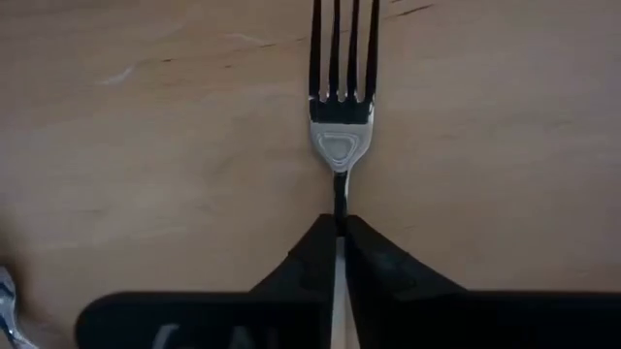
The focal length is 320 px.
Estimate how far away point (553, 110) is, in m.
0.103
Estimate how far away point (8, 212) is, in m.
0.118
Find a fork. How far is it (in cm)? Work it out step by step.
Position in the image: (342, 117)
Opposite edges: (309, 116), (372, 118)
Span in the image = √((372 − 309)² + (118 − 116)²) = 63 px
True span ≈ 2.1 cm
Distance = focal length × true span / span in the image = 320 × 2.1 / 63 = 10.7 cm
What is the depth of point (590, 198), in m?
0.108
